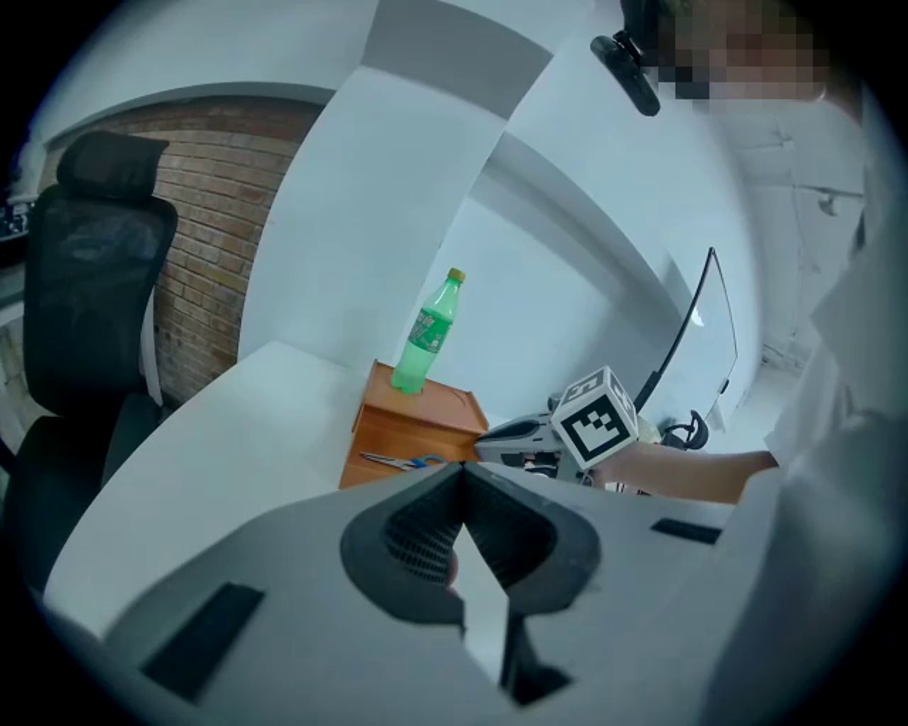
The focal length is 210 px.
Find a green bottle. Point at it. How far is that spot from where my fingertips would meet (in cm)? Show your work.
Where the fingertips would meet: pixel (471, 458), depth ≈ 11.0 cm
Green bottle: pixel (436, 316), depth ≈ 34.5 cm
Ahead = object depth - fingertip depth = 34.5 - 11.0 = 23.5 cm
Right of the fingertips ≈ -4.2 cm
Down from the fingertips ≈ -12.4 cm
Straight-line distance = √(ahead² + right² + down²) = √(23.5² + (-4.2)² + (-12.4)²) = 26.9 cm
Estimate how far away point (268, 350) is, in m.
0.384
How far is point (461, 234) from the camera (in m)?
0.599
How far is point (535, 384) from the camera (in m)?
0.870
